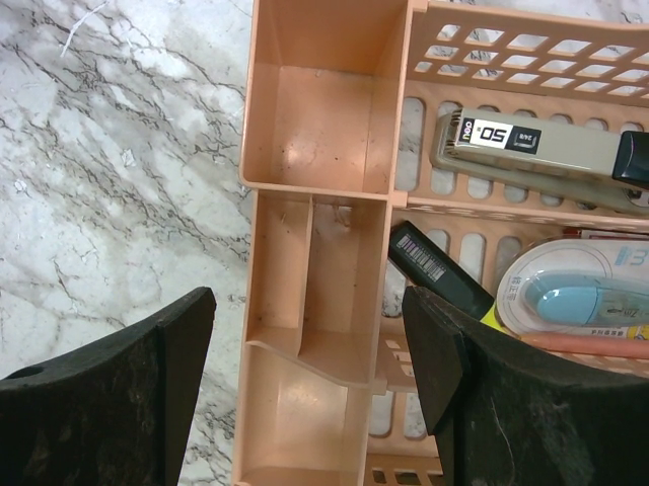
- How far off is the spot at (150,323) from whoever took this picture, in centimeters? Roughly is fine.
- Maybe 10cm.
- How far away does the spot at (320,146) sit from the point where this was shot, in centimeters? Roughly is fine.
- Estimated at 25cm.
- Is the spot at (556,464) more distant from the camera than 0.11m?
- No.
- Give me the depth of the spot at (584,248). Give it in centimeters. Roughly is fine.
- The spot at (584,248) sits about 23cm away.
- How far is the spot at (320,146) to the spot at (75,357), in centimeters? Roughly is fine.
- ~19cm
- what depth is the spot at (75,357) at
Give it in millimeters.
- Looks like 82mm.
